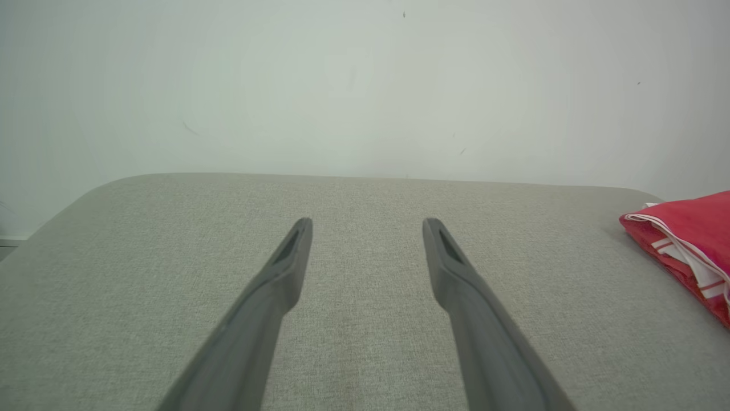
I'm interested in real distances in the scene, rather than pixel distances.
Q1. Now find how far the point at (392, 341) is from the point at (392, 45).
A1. 0.483 m.

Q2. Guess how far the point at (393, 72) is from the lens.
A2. 0.524 m.

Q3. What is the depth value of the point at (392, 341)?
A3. 0.211 m.

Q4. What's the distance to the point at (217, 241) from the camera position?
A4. 0.283 m.

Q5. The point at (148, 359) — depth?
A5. 0.183 m.

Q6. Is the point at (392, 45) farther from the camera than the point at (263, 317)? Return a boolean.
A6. True

